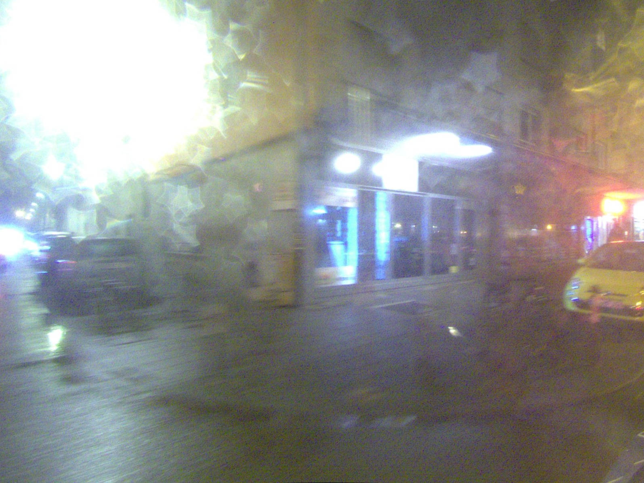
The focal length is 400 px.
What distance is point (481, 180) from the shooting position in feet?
41.3

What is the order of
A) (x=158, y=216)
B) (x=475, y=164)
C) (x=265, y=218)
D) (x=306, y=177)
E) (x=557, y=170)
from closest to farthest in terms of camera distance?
(x=306, y=177) → (x=265, y=218) → (x=475, y=164) → (x=557, y=170) → (x=158, y=216)

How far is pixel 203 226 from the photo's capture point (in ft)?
39.1

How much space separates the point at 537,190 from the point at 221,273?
39.9 feet

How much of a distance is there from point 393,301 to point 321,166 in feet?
10.4

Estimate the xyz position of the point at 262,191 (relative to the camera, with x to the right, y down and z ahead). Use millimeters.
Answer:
(-1412, -1136, 9438)

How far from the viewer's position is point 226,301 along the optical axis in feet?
28.4

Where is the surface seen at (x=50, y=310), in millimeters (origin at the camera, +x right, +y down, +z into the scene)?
(-5567, 1350, 8308)

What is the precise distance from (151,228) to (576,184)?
18022 mm

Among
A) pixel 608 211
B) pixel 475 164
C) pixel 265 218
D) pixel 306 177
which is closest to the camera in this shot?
pixel 306 177

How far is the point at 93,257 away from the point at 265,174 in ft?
13.3

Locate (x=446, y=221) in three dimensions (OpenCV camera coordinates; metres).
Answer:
(4.32, -0.67, 13.79)

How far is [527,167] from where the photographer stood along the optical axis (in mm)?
12770

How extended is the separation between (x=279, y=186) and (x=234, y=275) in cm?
305

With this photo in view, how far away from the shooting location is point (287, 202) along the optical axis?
8.57m

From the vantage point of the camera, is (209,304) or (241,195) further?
(241,195)

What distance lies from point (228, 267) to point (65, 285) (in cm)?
372

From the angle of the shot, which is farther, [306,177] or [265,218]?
[265,218]

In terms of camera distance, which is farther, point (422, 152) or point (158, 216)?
point (158, 216)

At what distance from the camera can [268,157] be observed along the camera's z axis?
362 inches

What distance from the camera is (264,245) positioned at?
8816 millimetres

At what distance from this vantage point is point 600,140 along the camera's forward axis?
1867cm

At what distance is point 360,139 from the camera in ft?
13.0
